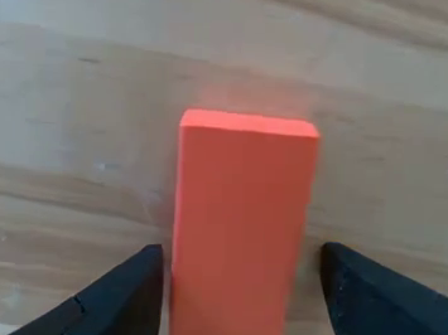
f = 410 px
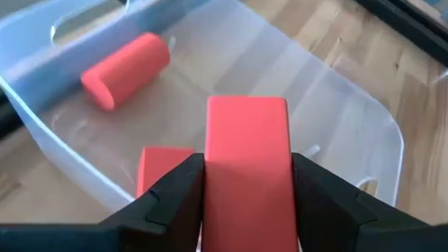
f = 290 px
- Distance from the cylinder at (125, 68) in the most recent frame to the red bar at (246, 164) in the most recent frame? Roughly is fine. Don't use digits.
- Thirteen centimetres
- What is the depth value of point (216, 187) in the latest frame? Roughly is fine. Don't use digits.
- Nine centimetres
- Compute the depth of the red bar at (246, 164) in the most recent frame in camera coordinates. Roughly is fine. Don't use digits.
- Ten centimetres
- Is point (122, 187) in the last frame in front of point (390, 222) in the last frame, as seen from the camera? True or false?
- False
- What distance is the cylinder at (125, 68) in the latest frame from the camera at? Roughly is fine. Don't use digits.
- Twenty centimetres
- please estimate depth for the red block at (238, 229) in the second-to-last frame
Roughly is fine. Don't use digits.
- Nine centimetres
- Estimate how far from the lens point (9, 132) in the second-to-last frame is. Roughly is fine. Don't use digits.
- Ten centimetres
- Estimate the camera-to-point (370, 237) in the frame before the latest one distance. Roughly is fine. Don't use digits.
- Eleven centimetres
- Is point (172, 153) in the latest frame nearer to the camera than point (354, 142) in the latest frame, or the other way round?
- Point (172, 153) in the latest frame
